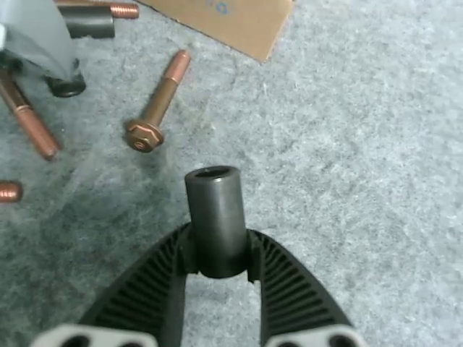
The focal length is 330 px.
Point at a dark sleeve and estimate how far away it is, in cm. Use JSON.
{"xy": [214, 210], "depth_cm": 11.0}
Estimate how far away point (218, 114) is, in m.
0.198
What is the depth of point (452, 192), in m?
0.216
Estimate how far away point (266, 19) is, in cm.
19.7
